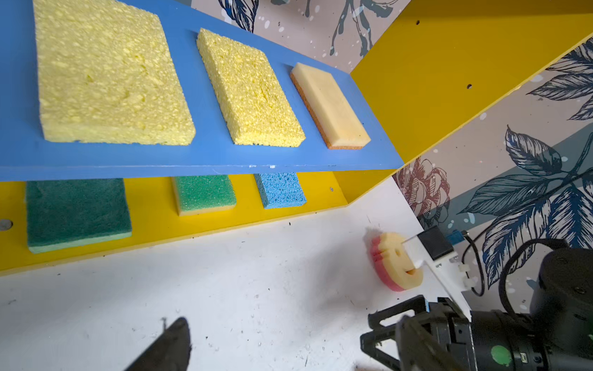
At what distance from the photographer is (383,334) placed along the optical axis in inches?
9.78

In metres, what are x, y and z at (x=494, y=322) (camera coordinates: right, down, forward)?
(0.199, 0.129, 0.241)

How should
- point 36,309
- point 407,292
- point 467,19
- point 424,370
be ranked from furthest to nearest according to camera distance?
point 407,292 > point 467,19 > point 36,309 > point 424,370

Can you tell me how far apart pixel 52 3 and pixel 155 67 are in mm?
63

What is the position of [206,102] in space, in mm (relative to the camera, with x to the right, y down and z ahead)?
(-78, -67, 208)

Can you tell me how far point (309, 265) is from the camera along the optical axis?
0.371m

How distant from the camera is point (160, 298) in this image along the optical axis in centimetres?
23.9

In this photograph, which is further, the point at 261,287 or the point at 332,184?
the point at 332,184

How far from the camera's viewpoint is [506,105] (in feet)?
1.869

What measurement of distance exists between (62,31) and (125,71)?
37 millimetres

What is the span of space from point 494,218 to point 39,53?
807 mm

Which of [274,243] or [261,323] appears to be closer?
[261,323]

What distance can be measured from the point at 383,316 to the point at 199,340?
0.753 feet

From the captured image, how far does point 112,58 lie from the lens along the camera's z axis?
0.157 m

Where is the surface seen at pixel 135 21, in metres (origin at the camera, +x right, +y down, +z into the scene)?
(-0.125, -0.119, 0.185)

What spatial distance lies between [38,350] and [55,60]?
7.90 inches

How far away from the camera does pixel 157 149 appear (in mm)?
160

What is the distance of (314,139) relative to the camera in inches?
11.00

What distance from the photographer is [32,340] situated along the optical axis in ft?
0.585

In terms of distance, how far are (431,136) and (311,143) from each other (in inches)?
8.62

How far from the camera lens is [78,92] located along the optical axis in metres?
0.132

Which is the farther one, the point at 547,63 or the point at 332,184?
the point at 332,184

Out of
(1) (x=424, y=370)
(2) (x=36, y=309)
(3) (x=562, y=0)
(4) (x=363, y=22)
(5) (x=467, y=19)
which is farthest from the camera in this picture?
(4) (x=363, y=22)
